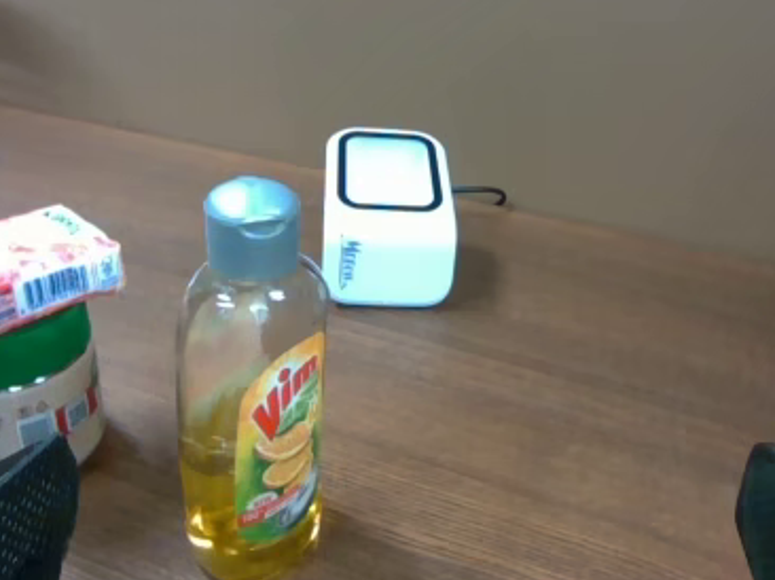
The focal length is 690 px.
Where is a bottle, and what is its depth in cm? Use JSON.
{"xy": [253, 314], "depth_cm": 22.7}
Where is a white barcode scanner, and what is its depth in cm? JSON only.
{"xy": [388, 255], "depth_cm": 45.5}
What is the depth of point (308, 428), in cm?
26.3
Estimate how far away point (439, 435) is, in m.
0.365
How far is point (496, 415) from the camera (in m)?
0.383
